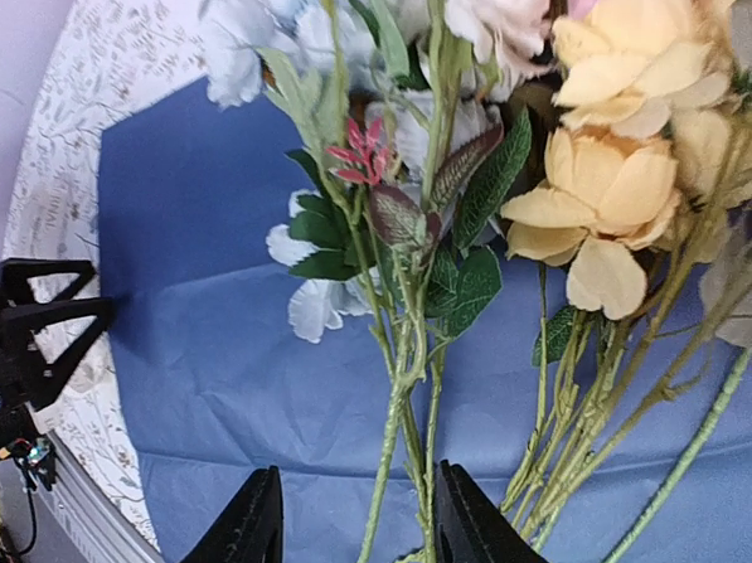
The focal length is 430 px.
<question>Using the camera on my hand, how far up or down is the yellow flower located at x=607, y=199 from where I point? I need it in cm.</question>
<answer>Up by 5.8 centimeters</answer>
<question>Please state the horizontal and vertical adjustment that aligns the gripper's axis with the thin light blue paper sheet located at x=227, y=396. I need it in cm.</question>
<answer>Left by 7.6 centimeters; down by 8.7 centimeters</answer>
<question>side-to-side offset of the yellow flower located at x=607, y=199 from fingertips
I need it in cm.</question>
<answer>Right by 7.5 centimeters</answer>
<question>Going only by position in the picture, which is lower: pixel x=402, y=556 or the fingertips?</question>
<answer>Pixel x=402, y=556</answer>
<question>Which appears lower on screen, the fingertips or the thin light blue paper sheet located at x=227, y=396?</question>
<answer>The fingertips</answer>
